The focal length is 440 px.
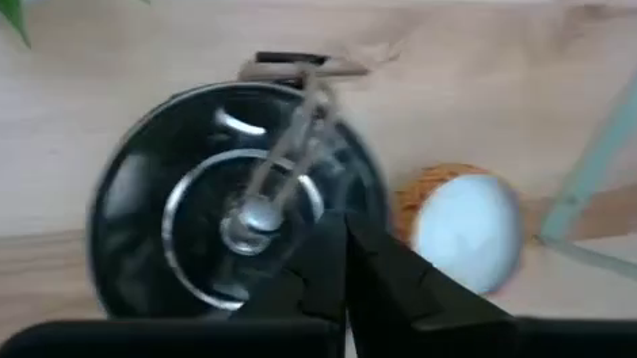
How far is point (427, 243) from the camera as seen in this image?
19.6 cm

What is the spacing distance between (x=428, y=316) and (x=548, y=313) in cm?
24.4

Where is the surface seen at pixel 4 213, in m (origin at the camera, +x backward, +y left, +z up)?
(-0.179, 0.131, -0.014)

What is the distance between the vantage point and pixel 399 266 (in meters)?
0.08

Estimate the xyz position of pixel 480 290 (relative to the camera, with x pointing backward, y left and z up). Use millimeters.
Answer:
(-206, -74, -51)

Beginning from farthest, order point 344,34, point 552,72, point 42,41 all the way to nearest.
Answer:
point 552,72, point 344,34, point 42,41

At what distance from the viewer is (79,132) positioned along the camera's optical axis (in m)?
0.18

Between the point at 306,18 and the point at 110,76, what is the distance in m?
0.10

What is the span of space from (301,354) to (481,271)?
0.618 ft

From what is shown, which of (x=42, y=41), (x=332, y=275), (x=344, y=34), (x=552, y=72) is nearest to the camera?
(x=332, y=275)

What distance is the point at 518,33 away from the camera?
245mm

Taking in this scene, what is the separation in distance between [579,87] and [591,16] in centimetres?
4.3

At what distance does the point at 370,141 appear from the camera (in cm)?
22.4

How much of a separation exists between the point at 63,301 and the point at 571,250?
10.72 inches

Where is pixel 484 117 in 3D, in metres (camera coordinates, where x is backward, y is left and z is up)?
(-0.242, -0.091, 0.034)

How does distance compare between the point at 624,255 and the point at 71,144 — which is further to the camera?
the point at 624,255

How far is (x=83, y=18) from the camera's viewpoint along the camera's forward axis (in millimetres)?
182

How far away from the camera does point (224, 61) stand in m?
0.20

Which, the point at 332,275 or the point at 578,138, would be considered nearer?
the point at 332,275

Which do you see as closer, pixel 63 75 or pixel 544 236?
pixel 63 75

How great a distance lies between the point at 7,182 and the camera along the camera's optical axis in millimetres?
178

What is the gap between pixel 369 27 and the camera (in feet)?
0.72

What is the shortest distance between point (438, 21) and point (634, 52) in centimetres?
13.8
